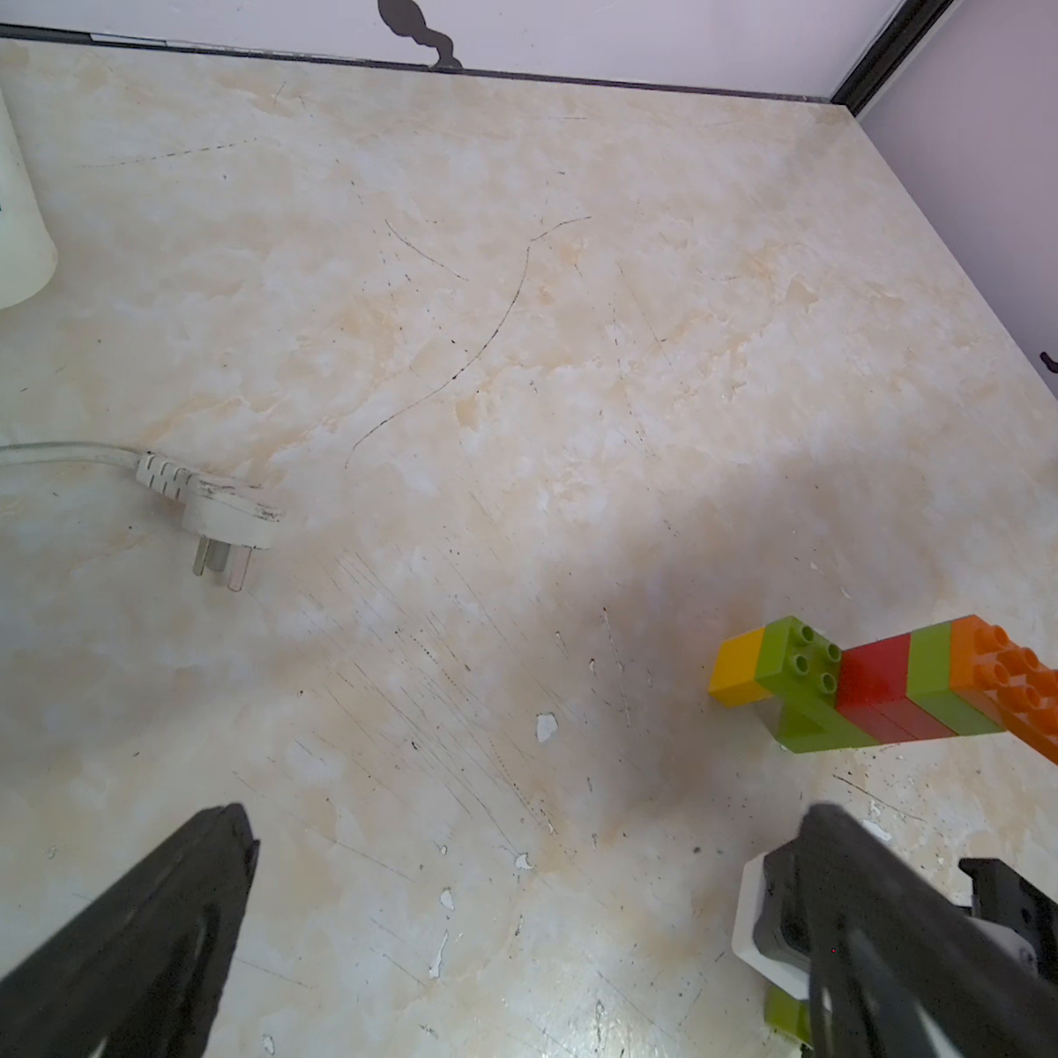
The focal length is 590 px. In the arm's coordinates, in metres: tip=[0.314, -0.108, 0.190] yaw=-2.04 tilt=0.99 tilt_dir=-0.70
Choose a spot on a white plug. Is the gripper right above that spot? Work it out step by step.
White plug: at (222, 512)
Spot straight below the gripper: (372, 839)
Offset right in the image ≈ -0.077 m
Offset up in the image ≈ 0.110 m
Image right, in the arm's axes = (cos(yaw), sin(yaw)) = (cos(-2.04), sin(-2.04)) = (-0.452, -0.892)
Image up, in the arm's axes = (-sin(yaw), cos(yaw)) = (0.892, -0.452)
Move = offset right × image right + offset up × image up = -0.077 × (-0.452, -0.892) + 0.110 × (0.892, -0.452) = (0.133, 0.019) m
Target = tip + move = (0.314, -0.108) + (0.133, 0.019) = (0.447, -0.089) m
Length of the move = √(0.133² + 0.019²) = 0.134 m
Lined up (within 0.02 m)? 0.134 ≥ 0.02, so no
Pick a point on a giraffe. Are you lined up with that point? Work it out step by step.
Giraffe: at (906, 688)
Spot straight below the gripper: (372, 839)
Offset right in the image ≈ 0.212 m
Offset up in the image ≈ 0.053 m
Image right, in the arm's axes = (cos(yaw), sin(yaw)) = (cos(-2.04), sin(-2.04)) = (-0.452, -0.892)
Image up, in the arm's axes = (-sin(yaw), cos(yaw)) = (0.892, -0.452)
Move = offset right × image right + offset up × image up = 0.212 × (-0.452, -0.892) + 0.053 × (0.892, -0.452) = (-0.049, -0.213) m
Target = tip + move = (0.314, -0.108) + (-0.049, -0.213) = (0.265, -0.321) m
Length of the move = √((-0.049)² + (-0.213)²) = 0.219 m
Lined up (within 0.02 m)? 0.219 ≥ 0.02, so no
